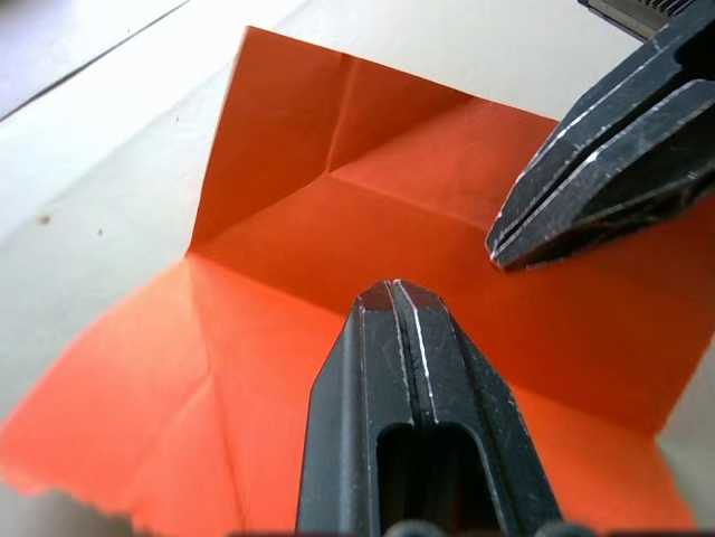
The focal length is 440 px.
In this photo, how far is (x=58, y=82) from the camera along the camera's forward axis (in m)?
0.199

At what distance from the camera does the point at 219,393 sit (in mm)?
102

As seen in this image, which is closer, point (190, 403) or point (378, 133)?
point (190, 403)

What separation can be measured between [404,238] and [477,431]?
2.87 inches

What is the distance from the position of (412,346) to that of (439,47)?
0.200m

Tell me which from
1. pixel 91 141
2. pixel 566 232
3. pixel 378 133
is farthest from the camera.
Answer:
pixel 91 141

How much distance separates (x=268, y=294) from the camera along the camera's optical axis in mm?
131

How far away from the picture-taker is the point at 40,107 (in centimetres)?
18.7

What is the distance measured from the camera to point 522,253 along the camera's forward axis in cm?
9.8

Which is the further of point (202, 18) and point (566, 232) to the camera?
point (202, 18)

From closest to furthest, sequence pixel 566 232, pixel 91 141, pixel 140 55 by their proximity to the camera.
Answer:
pixel 566 232
pixel 91 141
pixel 140 55

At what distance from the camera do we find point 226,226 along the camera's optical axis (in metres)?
0.134

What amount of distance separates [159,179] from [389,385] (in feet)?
0.432

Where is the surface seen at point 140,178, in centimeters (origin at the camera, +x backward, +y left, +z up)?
(-15.9, 7.9, 3.2)

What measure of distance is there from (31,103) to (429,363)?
213mm

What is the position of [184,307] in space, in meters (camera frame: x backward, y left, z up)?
(-0.122, 0.048, -0.011)

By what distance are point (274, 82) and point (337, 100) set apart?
20 mm

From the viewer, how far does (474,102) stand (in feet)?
0.402

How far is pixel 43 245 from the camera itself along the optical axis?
0.457ft

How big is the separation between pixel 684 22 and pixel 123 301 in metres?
0.148

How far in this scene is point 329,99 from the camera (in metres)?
0.128

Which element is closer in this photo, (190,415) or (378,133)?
(190,415)

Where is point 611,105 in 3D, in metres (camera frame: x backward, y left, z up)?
(-0.088, -0.051, 0.032)
